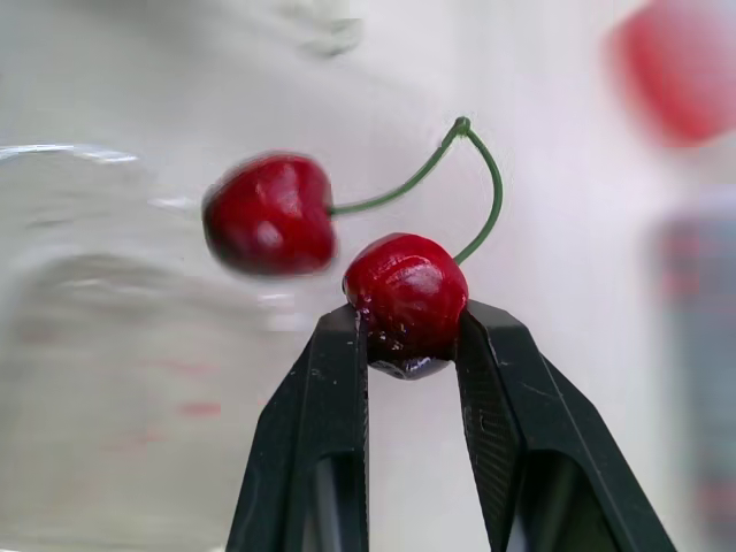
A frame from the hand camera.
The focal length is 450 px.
Question: In this picture, how far from the camera is the spot at (301,237)?
Answer: 9.2 centimetres

Question: In this picture, how far from the camera is the spot at (221,237)?
Answer: 9.3 centimetres

Question: In this picture, how far from the camera is the spot at (467,426)?
Answer: 8.4 centimetres

Question: In this picture, how far from the camera is the spot at (347,420)?
Answer: 6.1 centimetres

Question: In this picture, how far from the camera is the spot at (260,468)?
Answer: 5.9 centimetres

Question: In this picture, how far from the camera is the spot at (252,246)?
Answer: 9.1 centimetres

Question: Length of the straight line joining the spot at (252,246) and the spot at (513,335)?
Answer: 5.3 centimetres

Question: distance from camera to the spot at (513,335)?
Answer: 7.6 centimetres

